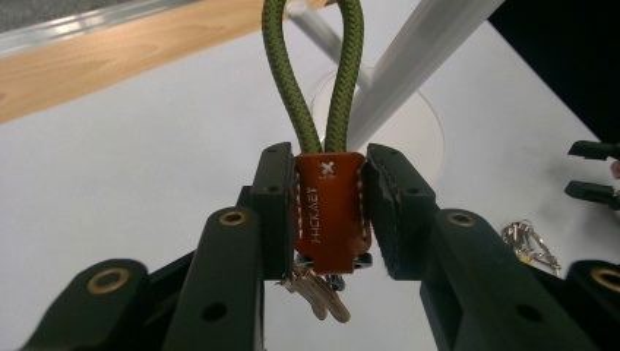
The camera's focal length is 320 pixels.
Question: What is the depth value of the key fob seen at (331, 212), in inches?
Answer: About 3.8in.

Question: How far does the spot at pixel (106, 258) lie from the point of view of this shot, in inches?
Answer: 9.8in from the camera.

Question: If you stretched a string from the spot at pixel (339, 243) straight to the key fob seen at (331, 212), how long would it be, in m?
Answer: About 0.010m, straight-line.

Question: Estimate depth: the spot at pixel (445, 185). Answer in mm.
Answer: I'd estimate 373mm.

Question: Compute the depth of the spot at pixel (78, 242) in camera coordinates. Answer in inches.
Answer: 9.7in or so.

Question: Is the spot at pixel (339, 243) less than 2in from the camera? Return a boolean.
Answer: false

